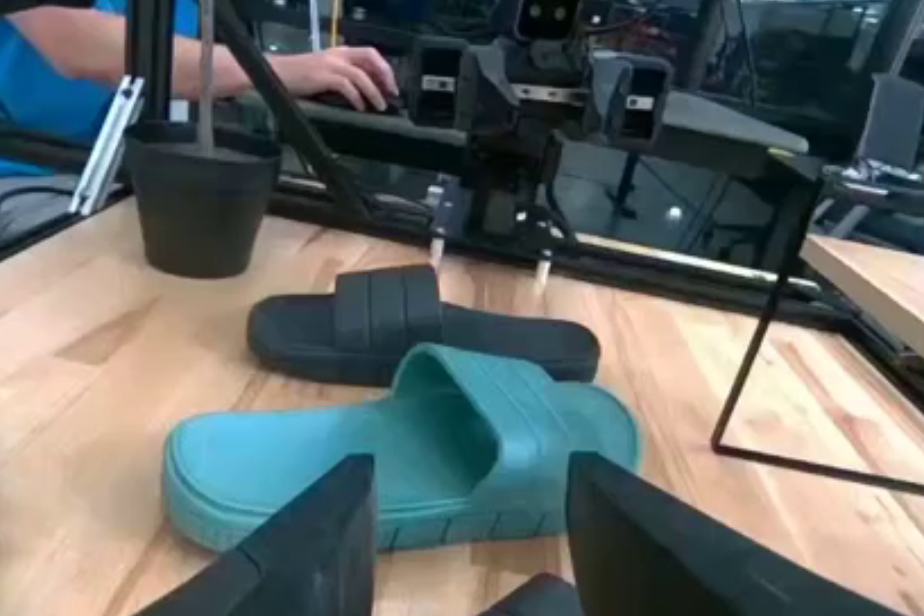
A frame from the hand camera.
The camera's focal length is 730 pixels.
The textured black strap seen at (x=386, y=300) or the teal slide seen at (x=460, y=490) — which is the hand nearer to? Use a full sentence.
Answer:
Considering the textured black strap seen at (x=386, y=300) and the teal slide seen at (x=460, y=490), the one nearest the gripper tips turns out to be the teal slide.
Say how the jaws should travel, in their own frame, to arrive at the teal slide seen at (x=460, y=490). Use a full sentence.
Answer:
It's 11 millimetres to the right, 124 millimetres down and 205 millimetres forward in the gripper's frame.
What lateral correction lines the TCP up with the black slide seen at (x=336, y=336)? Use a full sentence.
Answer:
Compared with the fingertips, the black slide seen at (x=336, y=336) sits off to the side by 59 millimetres to the left.
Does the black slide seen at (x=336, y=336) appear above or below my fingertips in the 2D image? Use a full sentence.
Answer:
In the 2D image, the black slide seen at (x=336, y=336) is above the fingertips.
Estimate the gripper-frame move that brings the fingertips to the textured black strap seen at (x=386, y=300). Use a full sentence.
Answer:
Shift 29 millimetres to the left, 76 millimetres down and 358 millimetres forward.
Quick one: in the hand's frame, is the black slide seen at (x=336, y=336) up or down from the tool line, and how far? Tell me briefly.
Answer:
Move 93 millimetres down.
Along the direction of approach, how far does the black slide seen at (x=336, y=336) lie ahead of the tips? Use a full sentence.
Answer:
Projected onto the approach axis, the distance from the fingertips to the black slide seen at (x=336, y=336) comes to 336 millimetres.
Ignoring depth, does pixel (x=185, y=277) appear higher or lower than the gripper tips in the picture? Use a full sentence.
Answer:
Pixel (x=185, y=277) is higher in the picture.
